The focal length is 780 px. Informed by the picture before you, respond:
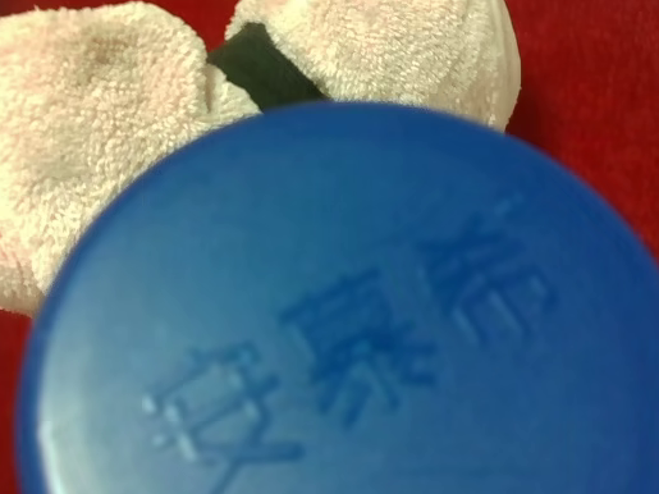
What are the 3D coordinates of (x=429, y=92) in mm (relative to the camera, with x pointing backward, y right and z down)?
(-221, 28, -44)

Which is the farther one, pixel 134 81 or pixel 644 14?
pixel 644 14

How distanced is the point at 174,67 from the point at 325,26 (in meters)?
0.047

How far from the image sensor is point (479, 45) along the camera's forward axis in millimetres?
226

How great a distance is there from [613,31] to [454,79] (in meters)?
0.123

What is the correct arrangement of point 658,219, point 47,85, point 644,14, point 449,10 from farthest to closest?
point 644,14, point 658,219, point 449,10, point 47,85

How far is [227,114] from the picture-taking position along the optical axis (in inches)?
7.70

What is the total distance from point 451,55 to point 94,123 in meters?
0.101

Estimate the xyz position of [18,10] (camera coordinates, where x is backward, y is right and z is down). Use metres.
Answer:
(-0.294, -0.118, -0.089)

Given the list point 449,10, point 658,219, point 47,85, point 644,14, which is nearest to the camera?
point 47,85

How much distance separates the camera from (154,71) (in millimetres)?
187

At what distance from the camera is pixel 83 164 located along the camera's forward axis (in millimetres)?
184

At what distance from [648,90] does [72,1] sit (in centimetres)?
22.4

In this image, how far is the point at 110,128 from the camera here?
7.18 inches

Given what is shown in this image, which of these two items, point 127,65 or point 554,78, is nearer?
point 127,65

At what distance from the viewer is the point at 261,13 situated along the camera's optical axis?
23.0 cm

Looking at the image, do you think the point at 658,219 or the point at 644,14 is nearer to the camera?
the point at 658,219

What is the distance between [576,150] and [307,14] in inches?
5.10

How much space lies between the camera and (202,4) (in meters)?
0.302

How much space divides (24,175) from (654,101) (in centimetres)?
23.4

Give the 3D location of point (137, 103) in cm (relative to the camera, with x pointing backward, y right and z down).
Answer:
(-18.4, -4.6, -3.4)

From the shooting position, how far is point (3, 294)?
0.199 m

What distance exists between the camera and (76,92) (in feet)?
0.589
